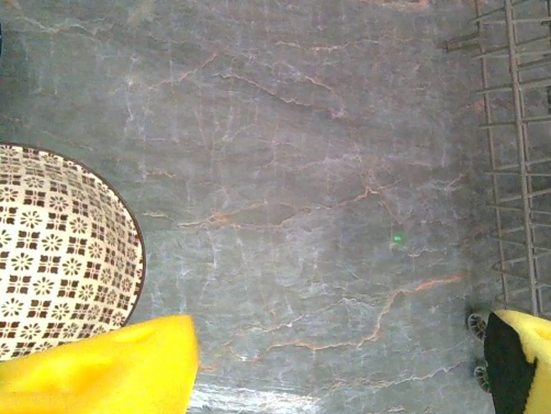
The tan patterned bowl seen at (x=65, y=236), left or right of the fingertips, and how much in cm? Digits only. Count right as positive. Answer: -15.7
What advance is still needed to bring the fingertips level with the tan patterned bowl in cm? Digits only. Answer: 13.3
